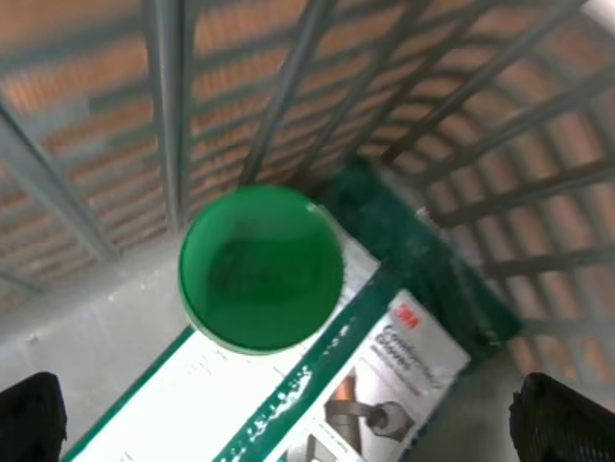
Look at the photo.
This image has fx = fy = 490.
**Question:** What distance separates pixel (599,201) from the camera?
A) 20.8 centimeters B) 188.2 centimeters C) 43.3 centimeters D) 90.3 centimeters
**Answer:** A

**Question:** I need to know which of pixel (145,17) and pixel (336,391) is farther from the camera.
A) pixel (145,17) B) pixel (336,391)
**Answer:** B

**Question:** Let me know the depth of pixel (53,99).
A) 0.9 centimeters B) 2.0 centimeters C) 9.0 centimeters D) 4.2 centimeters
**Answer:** C

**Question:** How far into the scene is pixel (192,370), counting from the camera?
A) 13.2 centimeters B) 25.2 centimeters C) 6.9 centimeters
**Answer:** B

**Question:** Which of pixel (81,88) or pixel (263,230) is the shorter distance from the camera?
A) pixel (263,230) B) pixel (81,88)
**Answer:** B

